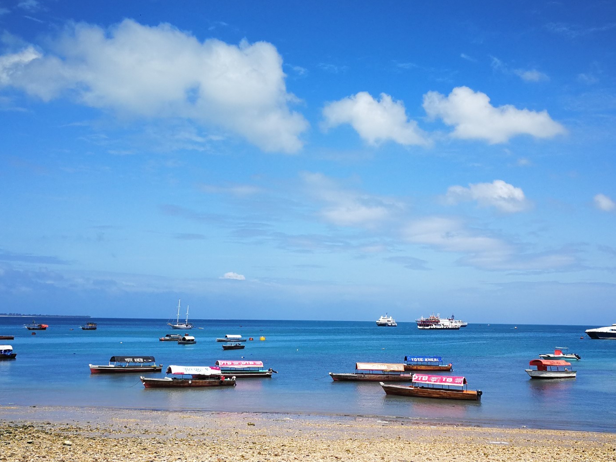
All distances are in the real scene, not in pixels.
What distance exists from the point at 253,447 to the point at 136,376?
36893mm

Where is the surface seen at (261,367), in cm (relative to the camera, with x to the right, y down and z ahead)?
(-440, 1317, 5648)

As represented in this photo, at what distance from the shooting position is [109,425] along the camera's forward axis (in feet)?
97.3

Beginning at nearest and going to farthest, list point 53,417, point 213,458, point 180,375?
point 213,458 < point 53,417 < point 180,375

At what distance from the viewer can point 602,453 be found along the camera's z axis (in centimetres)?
2371

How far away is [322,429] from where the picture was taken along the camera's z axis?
30390 mm

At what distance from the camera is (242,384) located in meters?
51.6

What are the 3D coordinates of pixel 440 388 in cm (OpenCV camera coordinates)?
(990, 1169, 4289)

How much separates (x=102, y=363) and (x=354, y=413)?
47.0 metres

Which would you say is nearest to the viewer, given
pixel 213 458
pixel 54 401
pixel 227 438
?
pixel 213 458

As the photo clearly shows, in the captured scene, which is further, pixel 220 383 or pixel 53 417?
pixel 220 383

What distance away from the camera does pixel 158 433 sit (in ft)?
89.7

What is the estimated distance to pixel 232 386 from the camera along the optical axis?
49.7 meters

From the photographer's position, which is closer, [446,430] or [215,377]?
[446,430]

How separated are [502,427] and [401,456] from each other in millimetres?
12333

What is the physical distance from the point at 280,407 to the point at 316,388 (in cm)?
1061

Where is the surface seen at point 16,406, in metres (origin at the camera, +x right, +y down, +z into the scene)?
(-18.10, 10.96, 37.13)

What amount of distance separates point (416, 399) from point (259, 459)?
24540 mm

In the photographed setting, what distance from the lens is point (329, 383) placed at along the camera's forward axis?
172 feet

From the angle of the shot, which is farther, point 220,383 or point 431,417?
point 220,383

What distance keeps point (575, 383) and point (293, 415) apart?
34.1 meters

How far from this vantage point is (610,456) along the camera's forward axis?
23029mm

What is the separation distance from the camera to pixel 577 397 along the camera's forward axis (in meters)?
45.7
